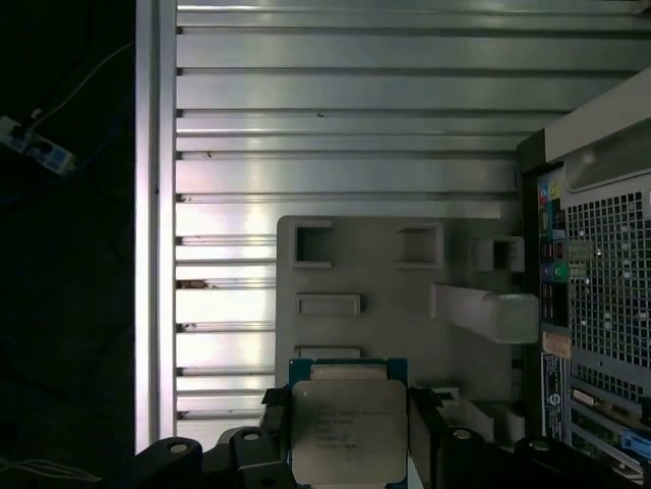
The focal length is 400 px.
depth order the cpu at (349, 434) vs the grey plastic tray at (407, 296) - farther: the grey plastic tray
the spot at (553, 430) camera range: 36cm
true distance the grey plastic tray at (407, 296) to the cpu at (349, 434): 24cm
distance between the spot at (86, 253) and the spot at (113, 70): 55cm
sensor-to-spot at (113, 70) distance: 119cm
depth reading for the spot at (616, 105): 25cm
